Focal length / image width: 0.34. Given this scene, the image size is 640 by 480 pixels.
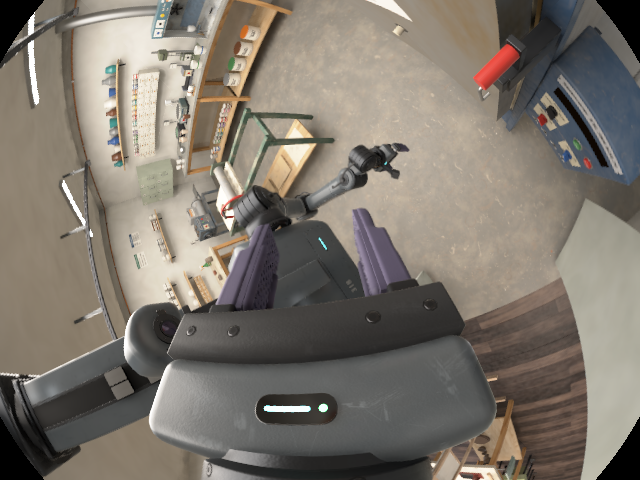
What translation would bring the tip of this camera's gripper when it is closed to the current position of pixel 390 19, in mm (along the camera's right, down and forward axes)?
(254, -776, 316)

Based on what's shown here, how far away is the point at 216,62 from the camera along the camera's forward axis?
7.566ft

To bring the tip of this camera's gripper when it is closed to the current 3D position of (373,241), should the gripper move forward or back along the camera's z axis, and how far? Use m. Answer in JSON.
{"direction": "back", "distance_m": 0.046}

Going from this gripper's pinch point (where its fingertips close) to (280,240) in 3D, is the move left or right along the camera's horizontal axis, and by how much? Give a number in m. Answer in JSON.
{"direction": "left", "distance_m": 0.091}

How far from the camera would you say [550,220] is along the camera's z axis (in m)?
0.940

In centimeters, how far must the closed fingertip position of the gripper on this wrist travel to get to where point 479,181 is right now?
168.2

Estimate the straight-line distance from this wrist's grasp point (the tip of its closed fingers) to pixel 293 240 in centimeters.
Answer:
39.4

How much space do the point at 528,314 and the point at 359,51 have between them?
9.047 ft

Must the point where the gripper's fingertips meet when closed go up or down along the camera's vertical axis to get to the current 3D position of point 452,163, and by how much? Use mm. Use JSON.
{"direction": "up", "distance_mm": 572}

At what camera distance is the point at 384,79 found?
1.466 m

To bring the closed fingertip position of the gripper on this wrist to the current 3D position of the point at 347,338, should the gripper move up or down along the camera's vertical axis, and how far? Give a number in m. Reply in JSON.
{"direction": "down", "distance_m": 0.031}

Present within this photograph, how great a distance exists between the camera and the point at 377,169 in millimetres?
707

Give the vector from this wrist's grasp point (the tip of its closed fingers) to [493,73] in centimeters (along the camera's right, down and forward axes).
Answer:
(20.0, -18.3, -1.3)

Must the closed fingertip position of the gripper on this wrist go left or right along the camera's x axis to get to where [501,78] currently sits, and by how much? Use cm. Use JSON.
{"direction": "right", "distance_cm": 24.9}

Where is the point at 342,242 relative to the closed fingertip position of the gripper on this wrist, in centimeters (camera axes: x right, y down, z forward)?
(25.7, 3.2, 230.9)

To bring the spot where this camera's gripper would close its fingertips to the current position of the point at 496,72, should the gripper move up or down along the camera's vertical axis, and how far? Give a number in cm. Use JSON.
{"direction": "up", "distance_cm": 18.4}

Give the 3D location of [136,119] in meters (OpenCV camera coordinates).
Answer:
(-2.829, -1.858, 2.189)

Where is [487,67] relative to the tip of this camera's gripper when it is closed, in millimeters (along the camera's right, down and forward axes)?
(194, -191, -12)

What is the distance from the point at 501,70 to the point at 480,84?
35 millimetres

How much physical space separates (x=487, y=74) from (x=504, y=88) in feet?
0.293
